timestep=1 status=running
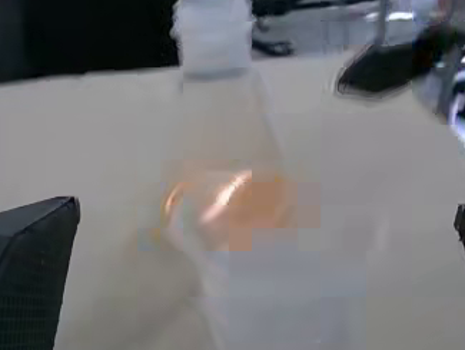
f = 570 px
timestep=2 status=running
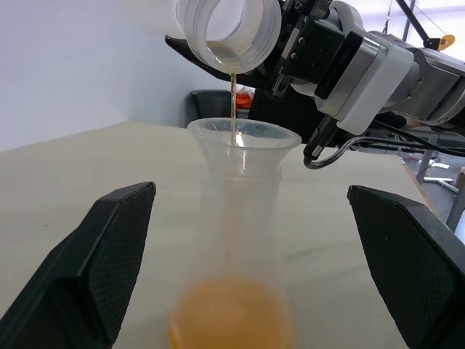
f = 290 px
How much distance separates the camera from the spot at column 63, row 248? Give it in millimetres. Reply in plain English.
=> From the lens, the spot at column 63, row 248 is about 61 mm away.
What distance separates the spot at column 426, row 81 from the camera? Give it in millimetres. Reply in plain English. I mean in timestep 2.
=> The distance between the camera and the spot at column 426, row 81 comes out to 211 mm.
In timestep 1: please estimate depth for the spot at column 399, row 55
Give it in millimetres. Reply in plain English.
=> The camera is separated from the spot at column 399, row 55 by 283 mm.
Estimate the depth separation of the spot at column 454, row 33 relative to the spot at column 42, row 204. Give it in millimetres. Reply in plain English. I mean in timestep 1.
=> The spot at column 454, row 33 is more remote from the camera than the spot at column 42, row 204 by 195 mm.
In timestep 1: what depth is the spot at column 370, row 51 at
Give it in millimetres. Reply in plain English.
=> The estimated depth of the spot at column 370, row 51 from the camera is 283 mm.
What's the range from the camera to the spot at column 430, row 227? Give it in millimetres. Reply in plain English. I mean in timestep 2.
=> The distance between the lens and the spot at column 430, row 227 is 66 mm.
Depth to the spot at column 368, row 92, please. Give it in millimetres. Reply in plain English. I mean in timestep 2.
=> The spot at column 368, row 92 has a depth from the camera of 151 mm.
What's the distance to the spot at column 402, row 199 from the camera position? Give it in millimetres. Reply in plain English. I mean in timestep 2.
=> Looking through the camera, the spot at column 402, row 199 is about 82 mm away.
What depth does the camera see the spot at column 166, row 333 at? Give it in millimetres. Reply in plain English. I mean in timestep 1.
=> In camera coordinates, the spot at column 166, row 333 has a depth of 312 mm.
